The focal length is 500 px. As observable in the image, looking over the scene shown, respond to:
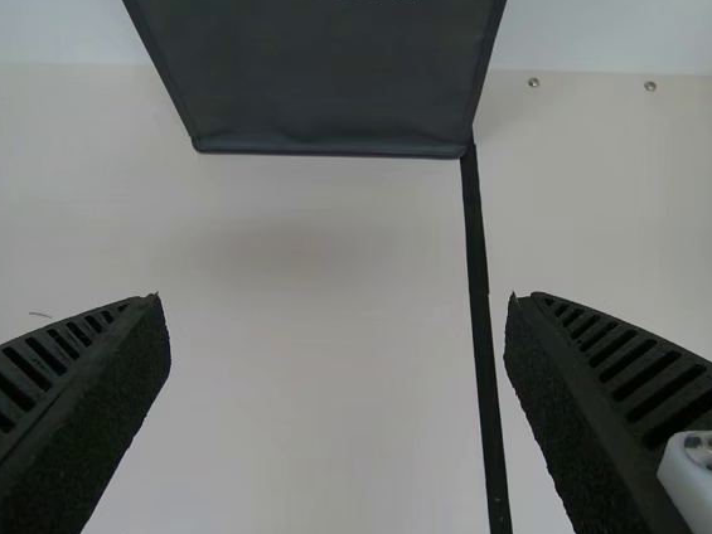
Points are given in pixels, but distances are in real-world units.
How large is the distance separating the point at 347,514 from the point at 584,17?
55.9cm

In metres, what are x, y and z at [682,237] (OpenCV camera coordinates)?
(0.339, -0.031, 0.498)

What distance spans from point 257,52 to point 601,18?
38.2cm

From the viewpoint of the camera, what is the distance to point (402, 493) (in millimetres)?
394

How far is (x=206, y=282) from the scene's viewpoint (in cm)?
47.5

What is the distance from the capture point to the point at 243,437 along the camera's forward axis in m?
0.414

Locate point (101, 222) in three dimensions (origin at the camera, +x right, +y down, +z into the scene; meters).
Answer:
(-0.256, -0.045, 0.505)

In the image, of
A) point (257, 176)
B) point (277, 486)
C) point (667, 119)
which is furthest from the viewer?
point (667, 119)

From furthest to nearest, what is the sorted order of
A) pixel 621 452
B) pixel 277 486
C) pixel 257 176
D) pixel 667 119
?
pixel 667 119 → pixel 257 176 → pixel 277 486 → pixel 621 452

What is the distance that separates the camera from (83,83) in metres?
0.585

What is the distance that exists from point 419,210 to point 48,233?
372mm

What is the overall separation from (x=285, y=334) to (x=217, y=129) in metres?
0.226

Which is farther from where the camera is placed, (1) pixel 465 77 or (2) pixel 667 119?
(2) pixel 667 119

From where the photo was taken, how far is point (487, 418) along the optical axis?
419 millimetres

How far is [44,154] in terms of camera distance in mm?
541

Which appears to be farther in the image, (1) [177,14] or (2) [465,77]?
(2) [465,77]

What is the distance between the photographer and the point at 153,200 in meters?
0.516

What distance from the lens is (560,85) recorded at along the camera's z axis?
1.933ft

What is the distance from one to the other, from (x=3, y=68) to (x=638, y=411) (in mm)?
740

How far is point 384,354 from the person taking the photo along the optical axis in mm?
444

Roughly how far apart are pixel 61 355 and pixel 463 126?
1.544ft

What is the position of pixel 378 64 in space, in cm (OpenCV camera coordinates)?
(2.0, -17.8, 43.7)

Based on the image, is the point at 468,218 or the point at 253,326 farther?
the point at 468,218
